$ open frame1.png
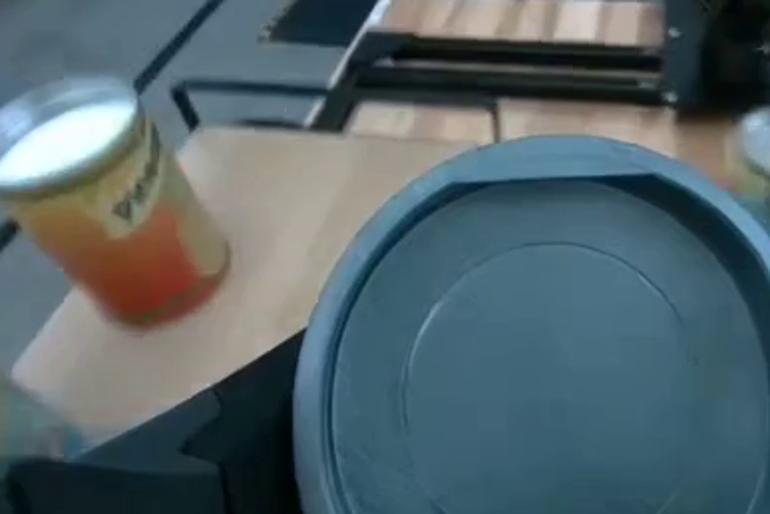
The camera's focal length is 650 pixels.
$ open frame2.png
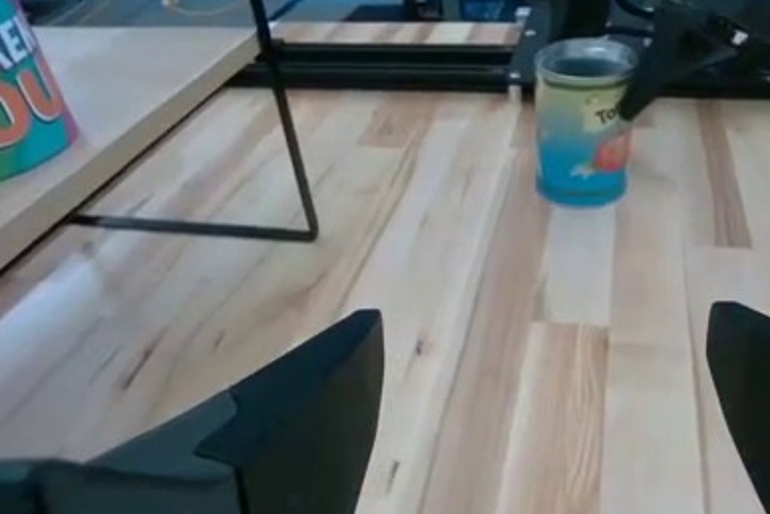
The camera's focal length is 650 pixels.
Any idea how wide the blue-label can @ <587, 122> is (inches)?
It's about 2.3 inches across.
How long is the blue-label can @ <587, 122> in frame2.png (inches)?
Roughly 4.5 inches at its longest.
